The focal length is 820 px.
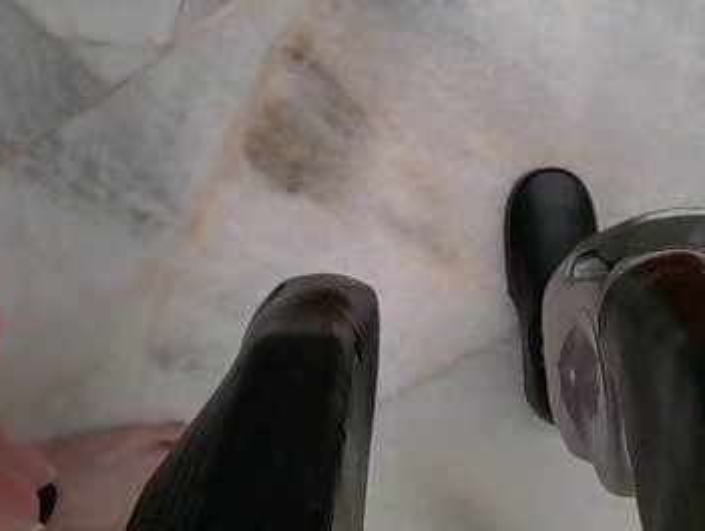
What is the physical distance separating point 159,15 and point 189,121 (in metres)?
0.083

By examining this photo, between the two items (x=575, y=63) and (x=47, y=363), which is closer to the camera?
(x=575, y=63)

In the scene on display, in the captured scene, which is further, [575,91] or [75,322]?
[75,322]

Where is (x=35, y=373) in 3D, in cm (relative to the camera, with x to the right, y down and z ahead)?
(-25.2, 8.6, 67.7)

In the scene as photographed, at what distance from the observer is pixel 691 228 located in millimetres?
345

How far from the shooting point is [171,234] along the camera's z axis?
649 millimetres

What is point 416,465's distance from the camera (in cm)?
64.0

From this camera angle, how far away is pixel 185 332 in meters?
0.657

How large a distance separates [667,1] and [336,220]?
29.7 cm

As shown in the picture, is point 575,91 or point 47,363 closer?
point 575,91

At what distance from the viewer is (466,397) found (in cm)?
63.0

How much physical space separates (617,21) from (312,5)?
22.8 cm

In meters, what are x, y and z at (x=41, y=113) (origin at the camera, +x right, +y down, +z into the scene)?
(-0.239, -0.117, 0.653)

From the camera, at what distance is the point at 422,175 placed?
0.617 m

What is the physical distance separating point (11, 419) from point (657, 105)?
0.565 meters

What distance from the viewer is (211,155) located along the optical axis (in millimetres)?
637

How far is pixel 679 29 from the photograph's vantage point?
578mm

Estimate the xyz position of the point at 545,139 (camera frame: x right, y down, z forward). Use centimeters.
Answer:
(14.5, -9.5, 60.1)

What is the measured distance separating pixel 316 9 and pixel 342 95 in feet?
0.219

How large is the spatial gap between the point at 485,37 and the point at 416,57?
53 millimetres

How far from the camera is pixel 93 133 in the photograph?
2.127 feet
